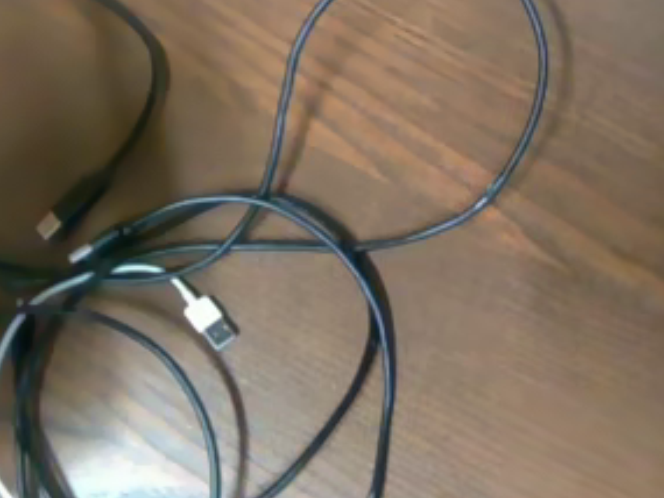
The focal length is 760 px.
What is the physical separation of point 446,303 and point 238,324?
10.7cm

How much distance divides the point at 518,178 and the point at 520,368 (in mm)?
102

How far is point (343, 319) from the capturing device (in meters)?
0.391

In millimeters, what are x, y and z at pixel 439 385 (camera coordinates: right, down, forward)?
(54, 68, 384)

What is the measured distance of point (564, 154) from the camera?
40.9cm

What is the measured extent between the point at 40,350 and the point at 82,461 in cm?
6.0

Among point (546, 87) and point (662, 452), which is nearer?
point (662, 452)

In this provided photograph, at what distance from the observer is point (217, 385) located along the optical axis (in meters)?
0.385

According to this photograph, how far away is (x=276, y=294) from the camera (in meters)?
0.395

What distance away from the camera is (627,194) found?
15.90 inches

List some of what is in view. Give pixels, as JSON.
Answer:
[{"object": "black cables", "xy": [376, 352]}]

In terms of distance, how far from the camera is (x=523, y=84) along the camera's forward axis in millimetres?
418

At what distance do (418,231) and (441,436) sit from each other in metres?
0.105

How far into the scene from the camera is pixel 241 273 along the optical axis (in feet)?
1.304

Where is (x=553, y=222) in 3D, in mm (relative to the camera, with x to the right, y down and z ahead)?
(118, -15, 401)

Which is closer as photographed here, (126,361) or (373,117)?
(126,361)

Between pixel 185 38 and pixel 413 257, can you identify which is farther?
pixel 185 38

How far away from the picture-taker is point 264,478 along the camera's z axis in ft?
1.234
